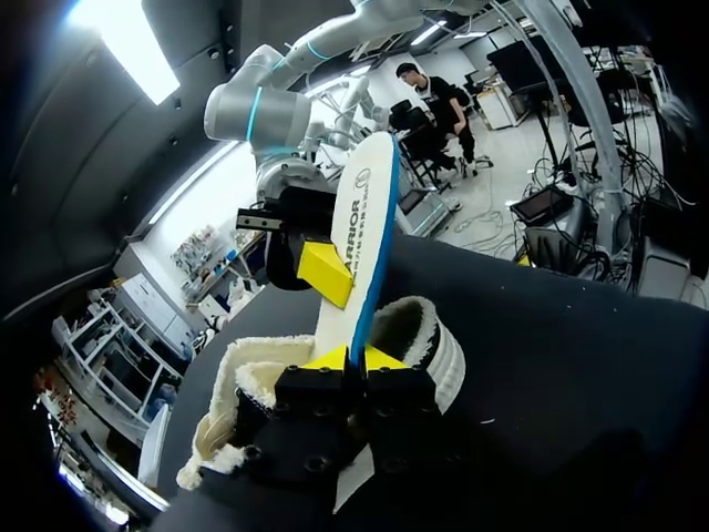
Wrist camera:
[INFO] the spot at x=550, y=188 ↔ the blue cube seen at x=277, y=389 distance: Not in the image.
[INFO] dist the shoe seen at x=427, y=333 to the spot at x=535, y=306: 0.087 metres.
